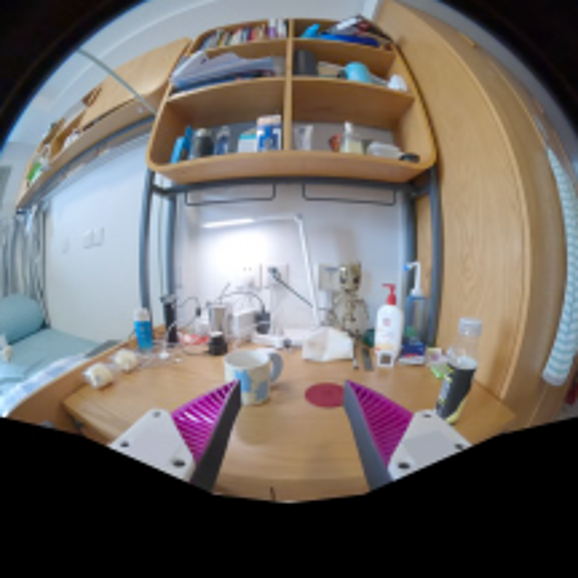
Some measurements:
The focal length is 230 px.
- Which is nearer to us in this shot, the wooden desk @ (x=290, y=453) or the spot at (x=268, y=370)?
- the wooden desk @ (x=290, y=453)
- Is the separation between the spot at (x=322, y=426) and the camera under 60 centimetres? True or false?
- true
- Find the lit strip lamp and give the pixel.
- (x=236, y=223)
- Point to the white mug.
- (x=255, y=370)
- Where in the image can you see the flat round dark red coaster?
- (x=325, y=397)
